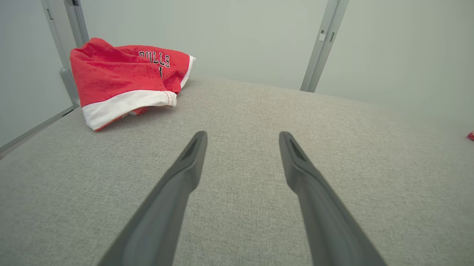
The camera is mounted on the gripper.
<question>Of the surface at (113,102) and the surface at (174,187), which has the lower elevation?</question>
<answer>surface at (113,102)</answer>
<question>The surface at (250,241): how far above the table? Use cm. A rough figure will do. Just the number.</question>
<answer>0</answer>
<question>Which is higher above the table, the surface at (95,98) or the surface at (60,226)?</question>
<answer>surface at (95,98)</answer>
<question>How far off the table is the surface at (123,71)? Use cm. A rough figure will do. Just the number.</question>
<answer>5</answer>
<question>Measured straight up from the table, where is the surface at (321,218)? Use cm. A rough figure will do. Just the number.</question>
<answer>13</answer>
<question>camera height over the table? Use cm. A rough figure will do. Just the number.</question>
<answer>19</answer>
